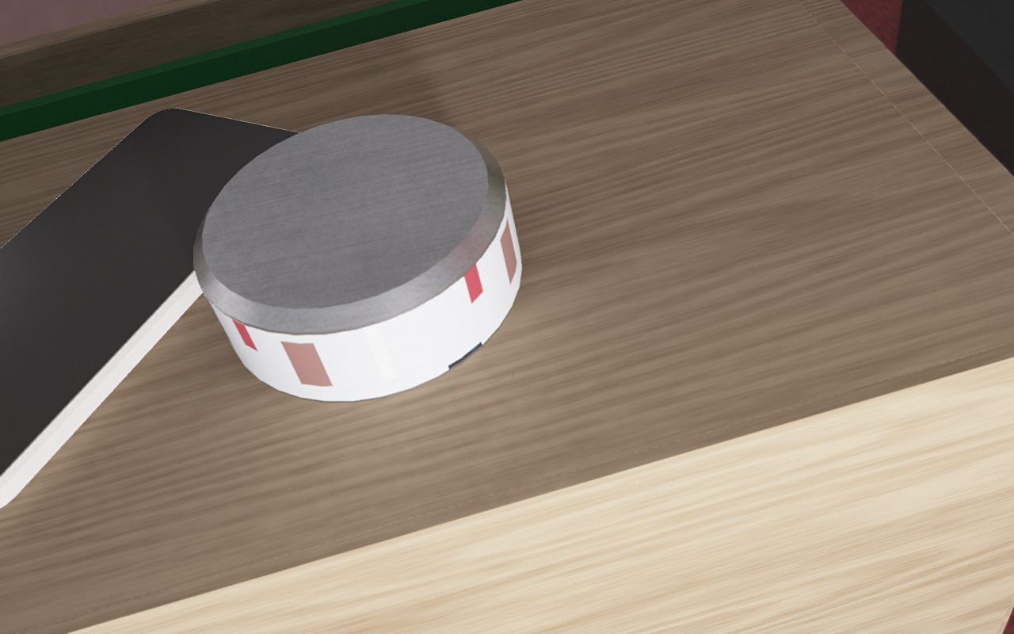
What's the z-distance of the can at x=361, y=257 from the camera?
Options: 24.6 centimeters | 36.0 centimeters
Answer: 24.6 centimeters
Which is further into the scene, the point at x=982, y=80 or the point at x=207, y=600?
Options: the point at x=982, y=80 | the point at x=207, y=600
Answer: the point at x=982, y=80
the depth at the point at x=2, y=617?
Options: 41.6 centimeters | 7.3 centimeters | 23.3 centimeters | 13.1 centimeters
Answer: 23.3 centimeters
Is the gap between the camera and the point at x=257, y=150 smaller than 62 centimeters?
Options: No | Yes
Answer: Yes
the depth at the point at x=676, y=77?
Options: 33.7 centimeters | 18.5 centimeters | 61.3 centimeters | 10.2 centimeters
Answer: 33.7 centimeters
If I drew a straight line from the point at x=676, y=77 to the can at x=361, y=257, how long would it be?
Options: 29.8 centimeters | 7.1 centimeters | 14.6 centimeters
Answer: 14.6 centimeters
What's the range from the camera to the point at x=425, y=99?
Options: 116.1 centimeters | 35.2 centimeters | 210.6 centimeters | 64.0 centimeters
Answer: 35.2 centimeters
